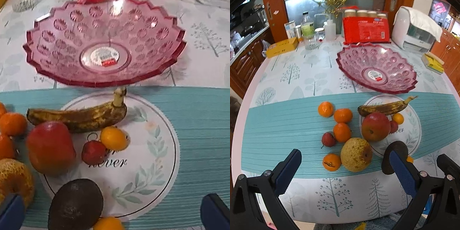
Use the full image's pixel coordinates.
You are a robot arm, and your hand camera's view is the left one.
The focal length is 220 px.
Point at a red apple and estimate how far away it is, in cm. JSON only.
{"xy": [51, 147], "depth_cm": 25.0}
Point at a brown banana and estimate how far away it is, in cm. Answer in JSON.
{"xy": [78, 117], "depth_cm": 30.0}
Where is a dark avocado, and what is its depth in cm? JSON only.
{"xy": [75, 208], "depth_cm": 22.4}
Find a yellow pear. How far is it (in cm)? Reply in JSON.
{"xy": [8, 183], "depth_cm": 23.1}
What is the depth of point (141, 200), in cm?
27.3
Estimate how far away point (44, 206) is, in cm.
27.0
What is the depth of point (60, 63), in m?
0.366
